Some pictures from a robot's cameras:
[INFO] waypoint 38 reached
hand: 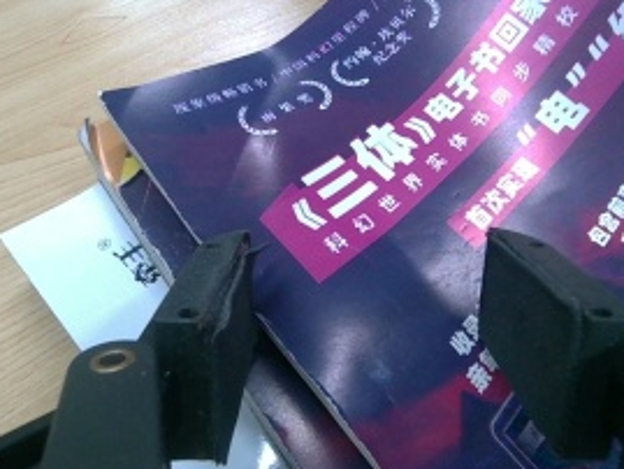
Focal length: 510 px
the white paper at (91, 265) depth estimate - 0.128m
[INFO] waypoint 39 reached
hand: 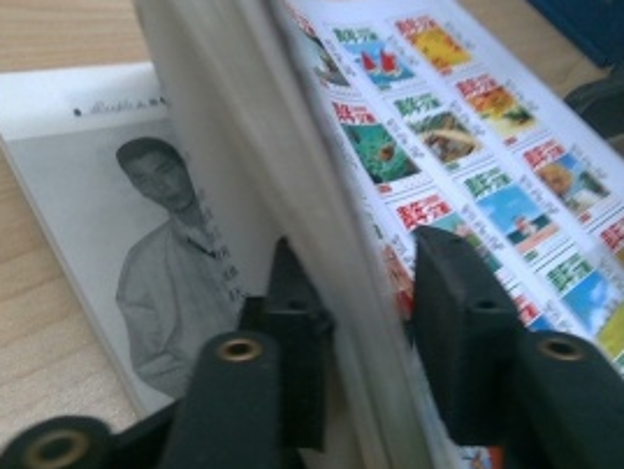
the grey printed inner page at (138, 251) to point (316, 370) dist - 0.069m
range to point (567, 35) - 0.261m
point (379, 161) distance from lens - 0.153m
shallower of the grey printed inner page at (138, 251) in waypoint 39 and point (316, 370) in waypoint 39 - point (316, 370) in waypoint 39
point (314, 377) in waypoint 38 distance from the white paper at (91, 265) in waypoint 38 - 0.065m
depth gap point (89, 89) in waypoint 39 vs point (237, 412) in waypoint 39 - 0.099m
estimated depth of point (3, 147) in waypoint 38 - 0.185m
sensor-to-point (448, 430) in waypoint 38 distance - 0.108m
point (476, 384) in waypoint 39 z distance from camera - 0.075m
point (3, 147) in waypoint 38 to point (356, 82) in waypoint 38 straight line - 0.131m
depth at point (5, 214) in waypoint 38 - 0.167m
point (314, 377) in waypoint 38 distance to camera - 0.106m
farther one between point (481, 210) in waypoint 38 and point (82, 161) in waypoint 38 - point (82, 161) in waypoint 38
